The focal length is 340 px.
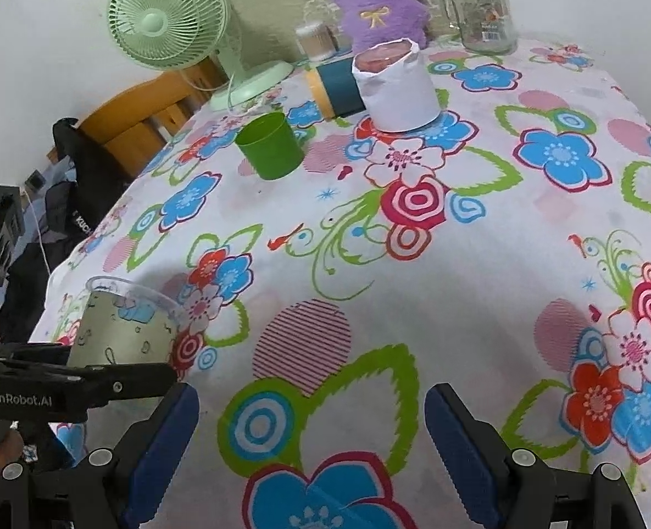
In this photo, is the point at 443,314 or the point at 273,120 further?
the point at 273,120

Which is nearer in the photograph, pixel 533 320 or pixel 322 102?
pixel 533 320

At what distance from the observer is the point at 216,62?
0.655m

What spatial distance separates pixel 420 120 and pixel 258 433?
27.1 cm

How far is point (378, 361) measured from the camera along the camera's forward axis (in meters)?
0.162

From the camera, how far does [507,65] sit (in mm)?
329

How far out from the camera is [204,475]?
5.88 inches

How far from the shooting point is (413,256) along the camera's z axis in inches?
7.69

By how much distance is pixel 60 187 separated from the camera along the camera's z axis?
825 mm

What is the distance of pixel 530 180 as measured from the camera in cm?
20.0

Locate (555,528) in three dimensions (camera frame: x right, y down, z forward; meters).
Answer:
(0.098, 0.104, 0.082)

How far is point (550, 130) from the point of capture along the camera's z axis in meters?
0.226

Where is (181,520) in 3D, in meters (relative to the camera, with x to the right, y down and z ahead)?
(-0.079, 0.139, 0.134)

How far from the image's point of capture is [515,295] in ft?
0.511

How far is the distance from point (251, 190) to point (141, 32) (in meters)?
0.384

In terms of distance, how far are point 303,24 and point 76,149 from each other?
76.6 centimetres

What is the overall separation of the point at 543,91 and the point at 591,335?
28.0 cm

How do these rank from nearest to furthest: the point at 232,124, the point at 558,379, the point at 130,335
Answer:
the point at 558,379, the point at 130,335, the point at 232,124

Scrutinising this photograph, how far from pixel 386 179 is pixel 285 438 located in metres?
0.192

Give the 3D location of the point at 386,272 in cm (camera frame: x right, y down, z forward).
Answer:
(3.5, 0.5, 19.5)

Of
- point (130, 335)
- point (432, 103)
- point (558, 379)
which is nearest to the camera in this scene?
point (558, 379)

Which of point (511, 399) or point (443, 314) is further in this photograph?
point (443, 314)

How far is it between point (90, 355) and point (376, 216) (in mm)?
203
